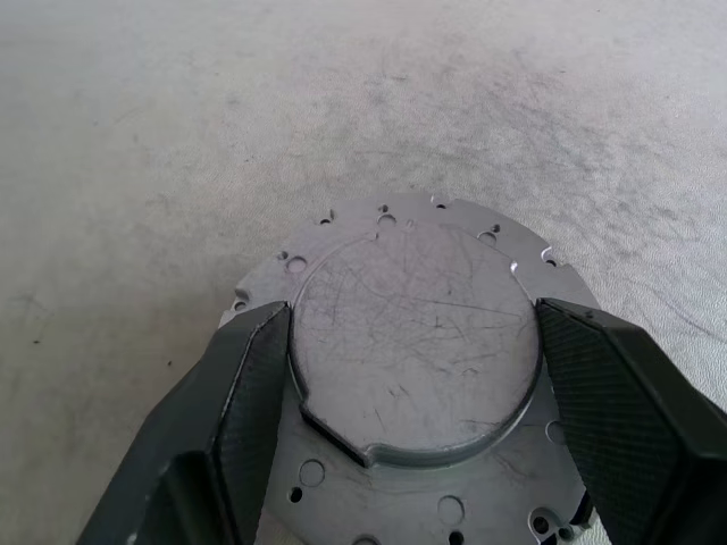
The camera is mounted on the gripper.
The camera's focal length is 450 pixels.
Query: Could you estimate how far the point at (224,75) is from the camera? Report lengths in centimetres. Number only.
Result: 20.5
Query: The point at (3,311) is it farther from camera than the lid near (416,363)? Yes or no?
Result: Yes.
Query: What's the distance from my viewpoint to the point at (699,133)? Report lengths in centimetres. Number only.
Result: 22.5
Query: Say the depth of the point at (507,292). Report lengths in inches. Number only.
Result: 4.1
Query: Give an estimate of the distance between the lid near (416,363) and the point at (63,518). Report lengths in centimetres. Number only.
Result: 9.0
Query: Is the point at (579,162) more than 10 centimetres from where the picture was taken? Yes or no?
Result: Yes.
